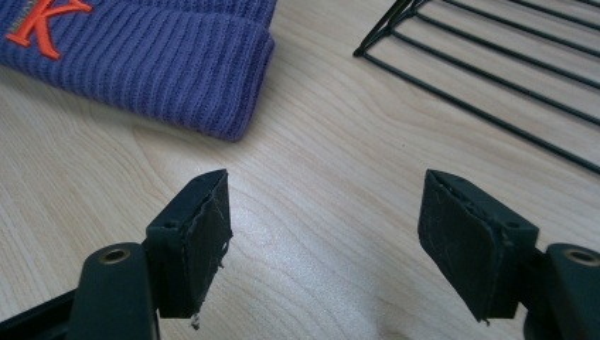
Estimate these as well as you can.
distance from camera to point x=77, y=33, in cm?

approx. 16.4 cm

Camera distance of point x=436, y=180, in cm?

approx. 9.1 cm

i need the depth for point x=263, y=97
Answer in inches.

approx. 7.0 in

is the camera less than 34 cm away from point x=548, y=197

yes

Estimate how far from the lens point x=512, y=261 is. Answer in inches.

approx. 2.5 in

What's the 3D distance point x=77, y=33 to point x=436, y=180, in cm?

approx. 19.2 cm

